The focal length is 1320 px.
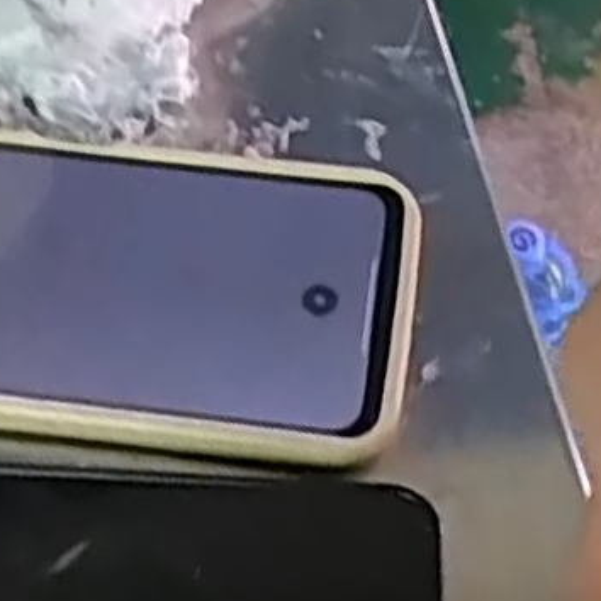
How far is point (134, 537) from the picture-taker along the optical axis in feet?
0.988

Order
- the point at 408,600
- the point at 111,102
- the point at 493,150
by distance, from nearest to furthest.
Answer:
the point at 408,600 < the point at 111,102 < the point at 493,150

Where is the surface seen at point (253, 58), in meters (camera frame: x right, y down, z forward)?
(-0.014, -0.071, 0.385)

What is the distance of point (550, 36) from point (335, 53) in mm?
974

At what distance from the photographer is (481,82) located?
129.9cm

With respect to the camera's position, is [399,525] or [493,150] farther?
[493,150]

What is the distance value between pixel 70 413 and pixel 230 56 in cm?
12.4

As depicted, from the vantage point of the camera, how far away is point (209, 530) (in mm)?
302

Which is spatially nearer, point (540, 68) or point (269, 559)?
point (269, 559)

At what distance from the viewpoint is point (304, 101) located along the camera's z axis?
14.73 inches

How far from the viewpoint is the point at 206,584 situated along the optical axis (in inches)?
11.70

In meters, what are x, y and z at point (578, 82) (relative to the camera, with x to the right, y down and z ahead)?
(0.276, -0.217, 1.294)

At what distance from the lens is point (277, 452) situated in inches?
12.44

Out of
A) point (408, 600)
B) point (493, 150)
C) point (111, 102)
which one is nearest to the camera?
point (408, 600)

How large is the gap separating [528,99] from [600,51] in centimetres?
9.7

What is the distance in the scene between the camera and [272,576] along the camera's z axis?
0.298 m

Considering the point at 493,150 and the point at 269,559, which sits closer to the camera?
the point at 269,559

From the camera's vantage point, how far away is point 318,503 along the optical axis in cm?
30.4

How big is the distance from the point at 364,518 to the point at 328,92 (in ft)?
0.432

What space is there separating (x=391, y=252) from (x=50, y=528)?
0.107m

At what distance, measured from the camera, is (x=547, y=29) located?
1309 mm

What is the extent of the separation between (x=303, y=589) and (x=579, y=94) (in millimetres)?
1062

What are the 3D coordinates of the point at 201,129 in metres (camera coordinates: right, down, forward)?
(-0.028, -0.048, 0.373)
